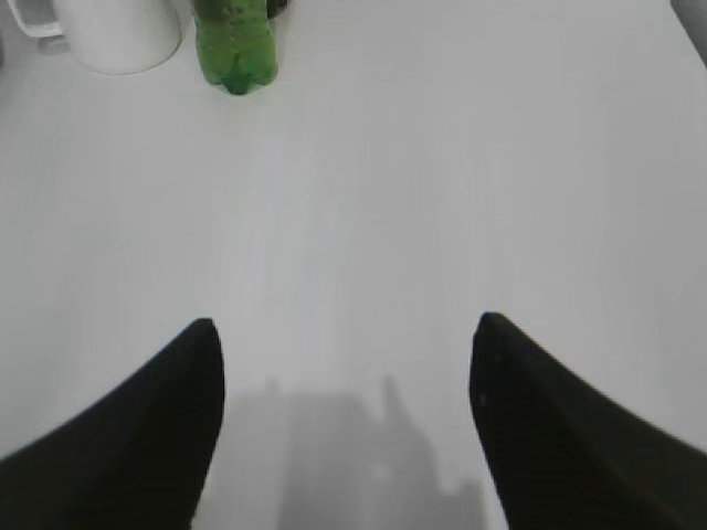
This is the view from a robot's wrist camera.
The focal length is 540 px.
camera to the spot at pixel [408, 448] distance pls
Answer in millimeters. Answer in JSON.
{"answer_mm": 265}
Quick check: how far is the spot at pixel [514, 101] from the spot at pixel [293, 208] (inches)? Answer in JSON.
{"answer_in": 7.6}
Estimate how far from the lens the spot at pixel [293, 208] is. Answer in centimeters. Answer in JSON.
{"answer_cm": 35.0}
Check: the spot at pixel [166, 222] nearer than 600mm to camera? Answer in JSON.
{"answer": true}
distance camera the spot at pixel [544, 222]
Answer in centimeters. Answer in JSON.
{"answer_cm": 34.6}
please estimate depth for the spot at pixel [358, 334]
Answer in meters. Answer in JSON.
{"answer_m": 0.300}
